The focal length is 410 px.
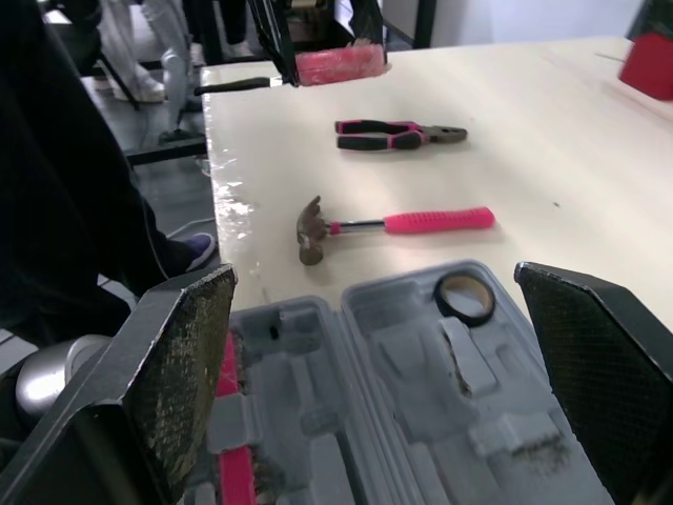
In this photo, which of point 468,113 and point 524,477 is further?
point 468,113

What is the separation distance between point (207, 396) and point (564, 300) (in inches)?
2.87

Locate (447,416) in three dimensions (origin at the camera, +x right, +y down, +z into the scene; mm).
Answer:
(65, 96, 243)

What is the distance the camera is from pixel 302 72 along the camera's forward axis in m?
0.199

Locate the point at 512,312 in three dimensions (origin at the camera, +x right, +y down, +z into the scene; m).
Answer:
(0.125, 0.042, 0.290)

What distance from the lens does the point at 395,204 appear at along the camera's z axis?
395 millimetres

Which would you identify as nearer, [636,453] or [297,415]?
[636,453]

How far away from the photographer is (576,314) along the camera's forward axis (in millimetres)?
76

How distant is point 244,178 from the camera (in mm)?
431

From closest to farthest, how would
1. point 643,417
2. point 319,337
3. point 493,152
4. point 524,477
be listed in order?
point 643,417
point 524,477
point 319,337
point 493,152

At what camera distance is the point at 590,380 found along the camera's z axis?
73 mm

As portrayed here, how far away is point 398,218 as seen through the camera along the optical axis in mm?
359

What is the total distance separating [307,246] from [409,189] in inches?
5.25

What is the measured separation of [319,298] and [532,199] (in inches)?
9.89

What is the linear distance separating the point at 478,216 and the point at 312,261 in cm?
15.1

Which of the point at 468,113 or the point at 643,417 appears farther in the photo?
the point at 468,113

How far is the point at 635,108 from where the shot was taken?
56.6 centimetres

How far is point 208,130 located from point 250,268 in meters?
0.253

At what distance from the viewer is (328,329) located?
0.276 metres

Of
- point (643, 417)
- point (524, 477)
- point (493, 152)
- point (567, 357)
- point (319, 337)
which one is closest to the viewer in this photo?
point (643, 417)

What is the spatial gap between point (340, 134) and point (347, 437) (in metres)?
0.349

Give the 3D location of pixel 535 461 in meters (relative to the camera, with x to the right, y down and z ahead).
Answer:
(0.110, 0.115, 0.225)

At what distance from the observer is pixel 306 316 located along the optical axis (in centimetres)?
28.7
